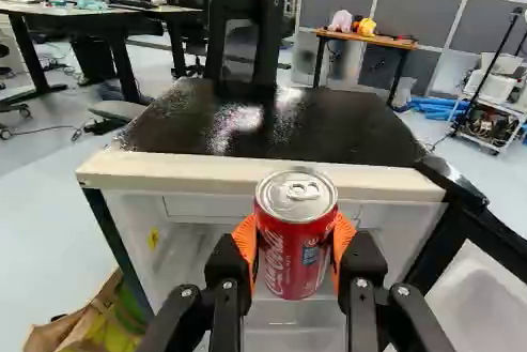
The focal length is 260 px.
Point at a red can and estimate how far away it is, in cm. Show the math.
Location: (292, 257)
Opposite edges: (260, 233), (329, 233)
Apparent size = 329 - 260 = 69 px
True size ~ 4.6 cm
Distance = focal length * true size / apparent size = 260 * 4.6 / 69 = 17.3 cm
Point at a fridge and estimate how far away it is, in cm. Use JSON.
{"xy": [149, 168], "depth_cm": 29.2}
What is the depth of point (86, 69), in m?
2.791
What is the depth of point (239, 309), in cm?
11.9
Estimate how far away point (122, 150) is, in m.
0.317
